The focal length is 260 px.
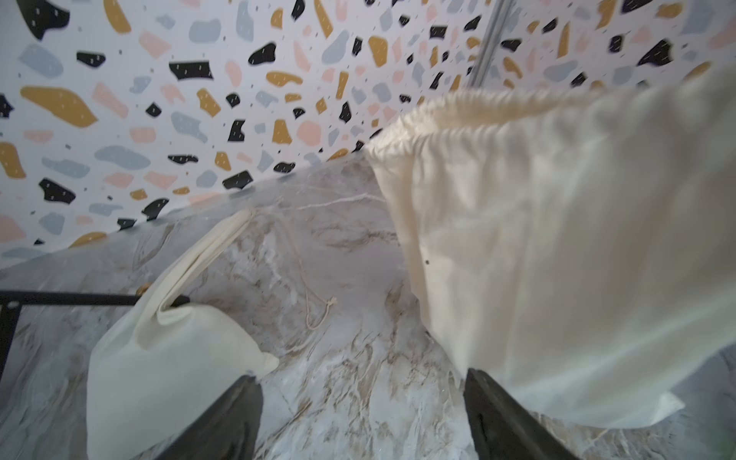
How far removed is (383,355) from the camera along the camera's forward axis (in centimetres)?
35.4

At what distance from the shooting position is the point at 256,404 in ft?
0.293

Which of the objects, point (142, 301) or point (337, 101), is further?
point (337, 101)

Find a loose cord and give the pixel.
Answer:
(314, 314)

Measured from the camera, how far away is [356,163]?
585 mm

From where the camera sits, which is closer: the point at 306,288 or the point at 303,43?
the point at 306,288

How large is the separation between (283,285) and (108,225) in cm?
31.3

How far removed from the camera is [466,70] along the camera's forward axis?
2.232 feet

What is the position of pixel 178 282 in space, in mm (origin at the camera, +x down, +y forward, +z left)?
(43, 271, 194)

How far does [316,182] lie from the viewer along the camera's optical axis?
1.769 ft

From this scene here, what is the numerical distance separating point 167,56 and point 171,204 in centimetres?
22.6

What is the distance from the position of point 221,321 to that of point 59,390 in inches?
8.80

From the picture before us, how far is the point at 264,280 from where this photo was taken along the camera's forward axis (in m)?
0.404

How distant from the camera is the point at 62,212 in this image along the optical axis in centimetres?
38.0

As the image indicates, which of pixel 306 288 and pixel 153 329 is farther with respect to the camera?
pixel 306 288

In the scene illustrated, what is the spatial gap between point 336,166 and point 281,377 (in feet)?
1.323

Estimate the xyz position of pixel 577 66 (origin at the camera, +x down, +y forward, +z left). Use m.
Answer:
(-0.339, 0.541, -0.449)

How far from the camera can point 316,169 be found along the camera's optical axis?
1.848 feet
